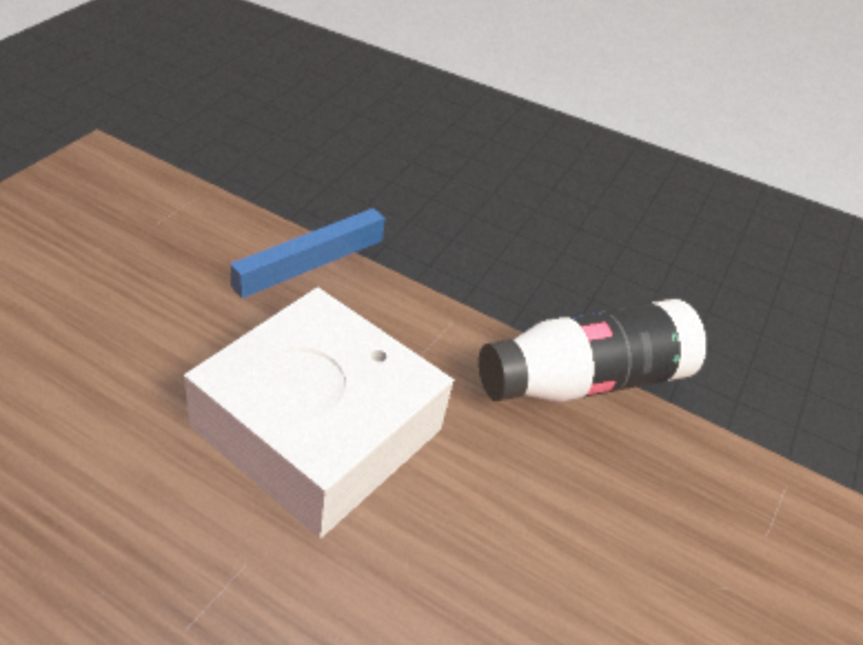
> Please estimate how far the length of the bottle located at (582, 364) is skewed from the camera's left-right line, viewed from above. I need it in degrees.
21°
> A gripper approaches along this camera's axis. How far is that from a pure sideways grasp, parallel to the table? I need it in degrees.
43°
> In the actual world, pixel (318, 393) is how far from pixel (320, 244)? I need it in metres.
0.132 m
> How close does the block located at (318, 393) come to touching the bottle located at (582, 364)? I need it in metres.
0.029 m
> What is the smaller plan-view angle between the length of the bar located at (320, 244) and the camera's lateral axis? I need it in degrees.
41°
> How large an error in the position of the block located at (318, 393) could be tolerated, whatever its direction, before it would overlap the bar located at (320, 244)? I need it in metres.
0.049 m
